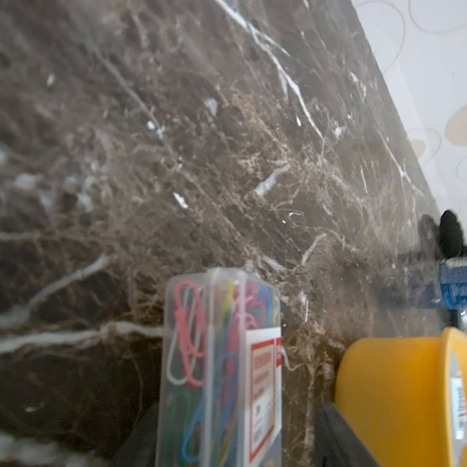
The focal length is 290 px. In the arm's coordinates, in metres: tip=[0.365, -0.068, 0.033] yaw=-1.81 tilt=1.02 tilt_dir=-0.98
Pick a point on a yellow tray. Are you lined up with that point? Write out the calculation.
Yellow tray: at (397, 400)
Spot straight below the gripper: (240, 418)
Gap right in the image ≈ 0.101 m
Gap up in the image ≈ -0.009 m, ignoring height (the point only appears above the landing spot because of the viewpoint)
Image right, in the arm's axes = (cos(yaw), sin(yaw)) = (cos(-1.81), sin(-1.81)) = (-0.237, -0.972)
Image up, in the arm's axes = (-sin(yaw), cos(yaw)) = (0.972, -0.237)
Move = gap right × image right + gap up × image up = 0.101 × (-0.237, -0.972) + (-0.009) × (0.972, -0.237) = (-0.033, -0.096) m
New position = tip + move = (0.365, -0.068) + (-0.033, -0.096) = (0.332, -0.164) m
Length of the move = √((-0.033)² + (-0.096)²) = 0.102 m
Lined up (within 0.02 m)? 0.102 ≥ 0.02, so no
